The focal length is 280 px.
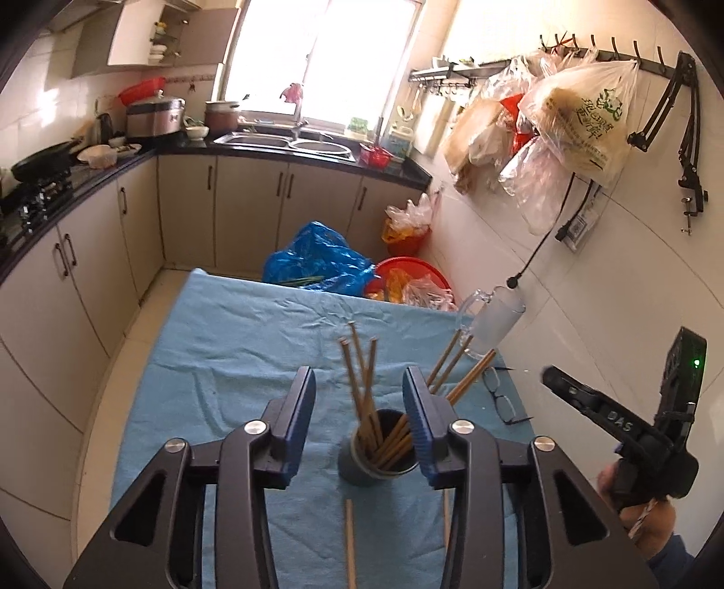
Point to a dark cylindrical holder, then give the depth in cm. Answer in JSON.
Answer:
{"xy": [376, 473], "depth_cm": 25.5}

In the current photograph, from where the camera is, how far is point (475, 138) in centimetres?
75.1

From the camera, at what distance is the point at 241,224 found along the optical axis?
4.387 feet

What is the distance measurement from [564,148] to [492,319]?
0.401m

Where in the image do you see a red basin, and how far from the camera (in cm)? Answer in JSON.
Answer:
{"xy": [409, 277], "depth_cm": 101.4}

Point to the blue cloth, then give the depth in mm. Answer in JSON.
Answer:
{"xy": [253, 345], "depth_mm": 429}

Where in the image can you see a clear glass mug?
(491, 324)

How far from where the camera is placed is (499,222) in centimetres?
79.9

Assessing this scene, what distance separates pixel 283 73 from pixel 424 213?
1.325 meters

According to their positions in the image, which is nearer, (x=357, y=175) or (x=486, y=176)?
(x=486, y=176)

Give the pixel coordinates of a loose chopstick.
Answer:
(350, 544)

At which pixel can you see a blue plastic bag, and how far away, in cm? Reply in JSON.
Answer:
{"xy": [316, 261], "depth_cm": 88.2}

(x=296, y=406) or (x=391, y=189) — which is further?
(x=391, y=189)

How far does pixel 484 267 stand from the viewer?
86.6 centimetres

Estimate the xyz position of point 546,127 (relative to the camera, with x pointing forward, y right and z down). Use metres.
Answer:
(0.398, 0.390, -0.364)

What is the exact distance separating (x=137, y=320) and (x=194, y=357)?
1.162m

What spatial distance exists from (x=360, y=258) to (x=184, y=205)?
41.81 inches

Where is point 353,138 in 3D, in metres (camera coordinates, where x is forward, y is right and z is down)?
(1.580, -0.042, -1.054)

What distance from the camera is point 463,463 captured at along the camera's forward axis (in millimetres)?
65

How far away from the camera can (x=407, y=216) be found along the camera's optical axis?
3.908 ft

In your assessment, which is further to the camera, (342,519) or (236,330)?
(236,330)

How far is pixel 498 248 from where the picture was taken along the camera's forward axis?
2.619 feet

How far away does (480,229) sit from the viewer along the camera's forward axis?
2.947 ft
